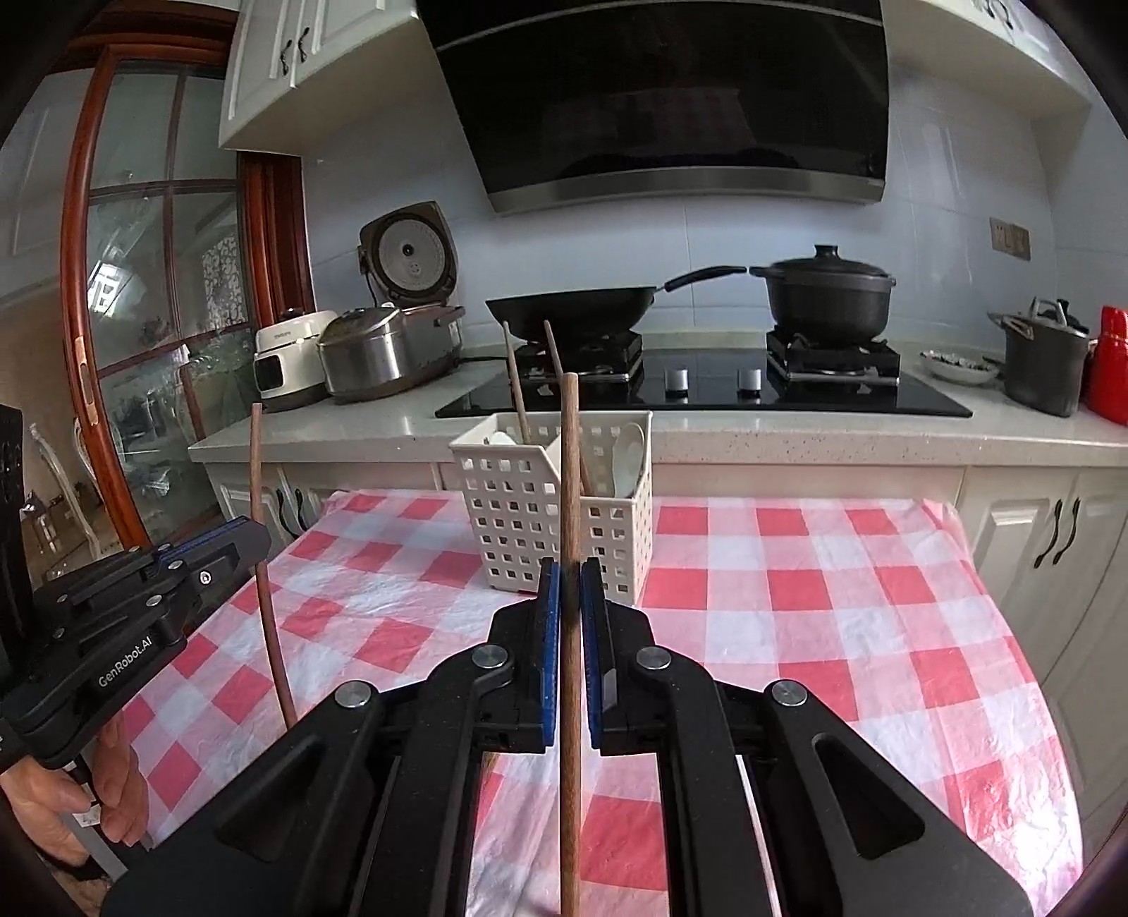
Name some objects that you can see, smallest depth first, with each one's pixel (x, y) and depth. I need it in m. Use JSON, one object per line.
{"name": "white plastic utensil basket", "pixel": [512, 493], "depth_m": 0.341}
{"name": "white spoon", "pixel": [628, 452], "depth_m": 0.370}
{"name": "black cooking pot with lid", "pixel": [826, 298], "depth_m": 0.542}
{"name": "black frying pan", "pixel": [574, 316], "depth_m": 0.658}
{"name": "black gas stove", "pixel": [615, 372], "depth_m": 0.701}
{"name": "silver rice cooker", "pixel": [409, 337], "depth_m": 0.841}
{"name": "white rice cooker", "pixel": [289, 370], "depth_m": 0.886}

